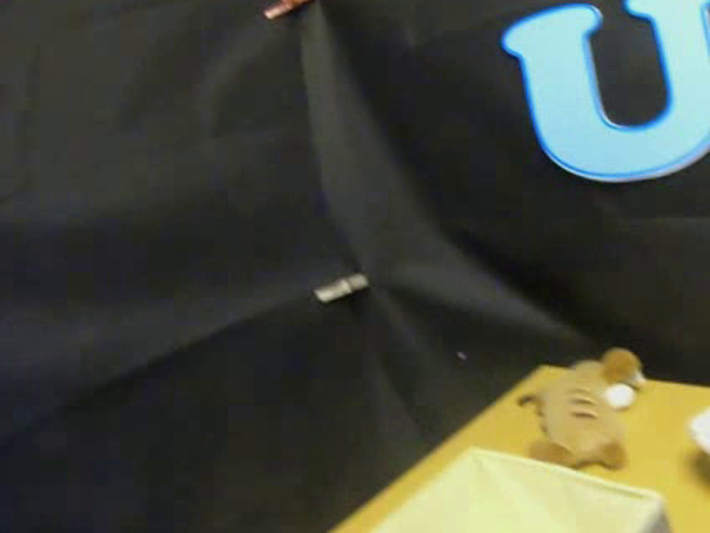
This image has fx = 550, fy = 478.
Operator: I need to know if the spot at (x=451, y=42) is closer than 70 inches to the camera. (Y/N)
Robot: Y
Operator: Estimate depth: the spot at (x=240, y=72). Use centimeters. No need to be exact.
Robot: Somewhere near 115 centimeters.
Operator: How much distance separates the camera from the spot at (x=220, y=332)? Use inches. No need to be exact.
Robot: Somewhere near 42 inches.
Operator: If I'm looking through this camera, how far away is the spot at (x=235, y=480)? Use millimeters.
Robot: The camera is 987 millimeters from the spot at (x=235, y=480).
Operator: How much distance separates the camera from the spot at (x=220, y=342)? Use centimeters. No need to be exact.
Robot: Approximately 105 centimeters.
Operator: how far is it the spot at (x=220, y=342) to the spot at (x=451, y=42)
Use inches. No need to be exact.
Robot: The distance is about 28 inches.
